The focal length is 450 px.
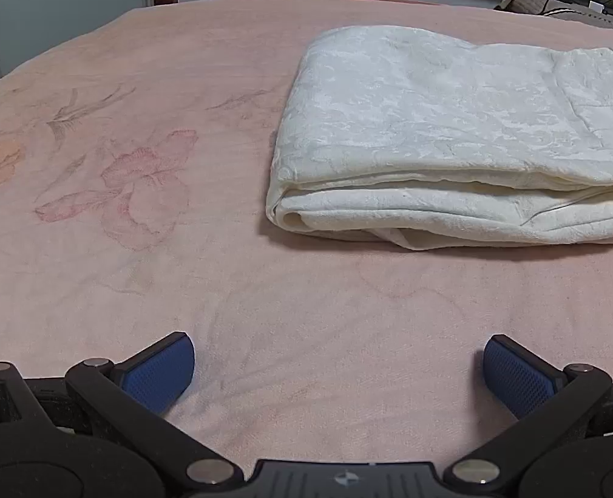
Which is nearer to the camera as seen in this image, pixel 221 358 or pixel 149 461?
pixel 149 461

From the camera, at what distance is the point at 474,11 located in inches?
22.96

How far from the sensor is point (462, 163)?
0.547ft

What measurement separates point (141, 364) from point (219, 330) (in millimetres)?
52

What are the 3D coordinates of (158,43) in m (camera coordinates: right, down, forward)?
(-0.164, -0.218, 0.435)

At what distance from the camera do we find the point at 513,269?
0.176m

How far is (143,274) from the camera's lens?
18.2cm

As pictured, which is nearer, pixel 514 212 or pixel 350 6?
pixel 514 212

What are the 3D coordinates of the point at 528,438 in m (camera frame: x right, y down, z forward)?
(0.037, 0.033, 0.066)

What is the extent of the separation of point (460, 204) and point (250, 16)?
1.519 ft

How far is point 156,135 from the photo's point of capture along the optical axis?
0.895ft

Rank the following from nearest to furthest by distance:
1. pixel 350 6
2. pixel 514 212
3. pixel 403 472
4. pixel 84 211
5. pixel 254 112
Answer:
pixel 403 472, pixel 514 212, pixel 84 211, pixel 254 112, pixel 350 6

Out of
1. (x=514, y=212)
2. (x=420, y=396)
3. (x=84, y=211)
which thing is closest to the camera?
(x=420, y=396)

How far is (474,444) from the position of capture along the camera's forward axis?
0.402 ft

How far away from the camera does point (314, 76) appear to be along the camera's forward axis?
0.835 ft

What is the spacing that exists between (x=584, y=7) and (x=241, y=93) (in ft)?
3.988

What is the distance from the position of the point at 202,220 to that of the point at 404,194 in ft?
0.307

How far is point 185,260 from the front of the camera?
0.188m

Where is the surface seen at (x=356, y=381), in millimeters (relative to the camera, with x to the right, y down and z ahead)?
(16, 43, 143)

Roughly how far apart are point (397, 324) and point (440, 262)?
0.127 ft

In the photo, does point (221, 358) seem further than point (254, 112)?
No

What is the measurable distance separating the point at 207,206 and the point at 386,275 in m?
0.093

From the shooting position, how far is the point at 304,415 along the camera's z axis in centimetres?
13.5
